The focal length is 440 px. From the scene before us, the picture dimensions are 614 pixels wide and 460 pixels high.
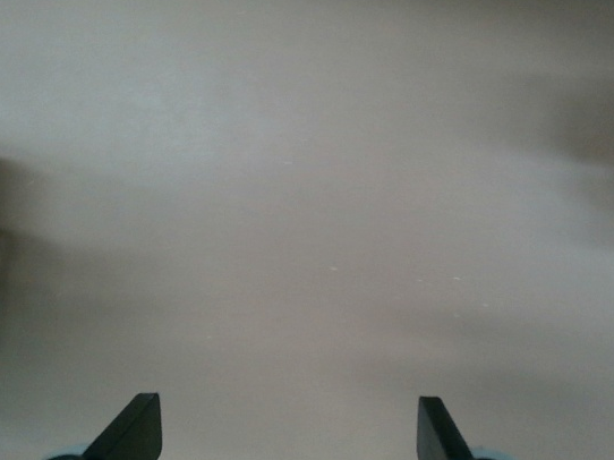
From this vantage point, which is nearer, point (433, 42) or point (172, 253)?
point (433, 42)

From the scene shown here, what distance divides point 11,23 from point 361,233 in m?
0.51

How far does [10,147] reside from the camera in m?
0.58

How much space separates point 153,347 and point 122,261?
4.76 inches

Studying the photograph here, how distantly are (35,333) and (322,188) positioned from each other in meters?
0.44

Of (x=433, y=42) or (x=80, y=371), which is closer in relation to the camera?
(x=433, y=42)

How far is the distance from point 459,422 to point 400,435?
0.259 feet

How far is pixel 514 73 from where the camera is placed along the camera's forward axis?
0.51m

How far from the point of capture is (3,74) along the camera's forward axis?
56.9 cm

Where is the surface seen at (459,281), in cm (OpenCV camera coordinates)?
(19.0, 6.4, 53.7)

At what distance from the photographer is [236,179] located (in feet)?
1.81

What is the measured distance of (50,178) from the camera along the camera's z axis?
576 mm

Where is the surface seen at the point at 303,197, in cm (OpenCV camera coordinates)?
(-0.5, -4.0, 54.7)

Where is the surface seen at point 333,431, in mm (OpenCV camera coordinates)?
(35, 268, 571)

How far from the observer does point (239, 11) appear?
534 millimetres

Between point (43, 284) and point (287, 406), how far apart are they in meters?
0.36

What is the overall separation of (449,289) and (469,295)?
2.6 cm

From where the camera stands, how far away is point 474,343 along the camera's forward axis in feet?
1.78

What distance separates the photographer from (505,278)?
0.53 m

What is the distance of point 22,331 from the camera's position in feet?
1.97
